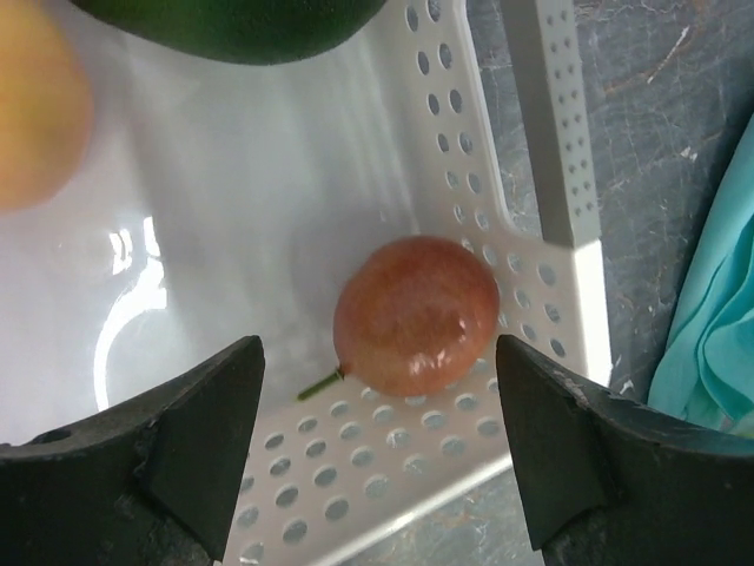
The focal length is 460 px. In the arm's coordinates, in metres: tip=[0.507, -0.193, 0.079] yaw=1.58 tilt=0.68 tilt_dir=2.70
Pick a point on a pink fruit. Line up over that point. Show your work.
Pink fruit: pixel (415, 317)
Spot straight below the gripper: (365, 328)
Gap right in the image ≈ 0.016 m
Gap up in the image ≈ 0.005 m
Image right, in the arm's axes = (cos(yaw), sin(yaw)) = (cos(1.58), sin(1.58)) = (-0.009, 1.000)
Image up, in the arm's axes = (-sin(yaw), cos(yaw)) = (-1.000, -0.009)
Move = gap right × image right + gap up × image up = 0.016 × (-0.009, 1.000) + 0.005 × (-1.000, -0.009) = (-0.005, 0.016) m
Goal = tip + move = (0.507, -0.193) + (-0.005, 0.016) = (0.502, -0.177) m
Distance to move = √((-0.005)² + 0.016²) = 0.017 m
Lined up to begin with (within 0.02 m)? 0.017 < 0.02, so yes
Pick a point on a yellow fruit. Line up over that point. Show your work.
Yellow fruit: pixel (35, 106)
Spot straight below the gripper: (365, 328)
Gap right in the image ≈ -0.082 m
Gap up in the image ≈ 0.071 m
Image right, in the arm's axes = (cos(yaw), sin(yaw)) = (cos(1.58), sin(1.58)) = (-0.009, 1.000)
Image up, in the arm's axes = (-sin(yaw), cos(yaw)) = (-1.000, -0.009)
Move = gap right × image right + gap up × image up = -0.082 × (-0.009, 1.000) + 0.071 × (-1.000, -0.009) = (-0.070, -0.083) m
Goal = tip + move = (0.507, -0.193) + (-0.070, -0.083) = (0.437, -0.276) m
Distance to move = √((-0.070)² + (-0.083)²) = 0.109 m
Lined up to begin with (within 0.02 m)? 0.109 ≥ 0.02, so no
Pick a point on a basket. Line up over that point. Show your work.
Basket: pixel (236, 212)
Spot straight below the gripper: (365, 328)
Gap right in the image ≈ -0.038 m
Gap up in the image ≈ 0.037 m
Image right, in the arm's axes = (cos(yaw), sin(yaw)) = (cos(1.58), sin(1.58)) = (-0.009, 1.000)
Image up, in the arm's axes = (-sin(yaw), cos(yaw)) = (-1.000, -0.009)
Move = gap right × image right + gap up × image up = -0.038 × (-0.009, 1.000) + 0.037 × (-1.000, -0.009) = (-0.037, -0.038) m
Goal = tip + move = (0.507, -0.193) + (-0.037, -0.038) = (0.470, -0.231) m
Distance to move = √((-0.037)² + (-0.038)²) = 0.053 m
Lined up to begin with (within 0.02 m)? 0.053 ≥ 0.02, so no
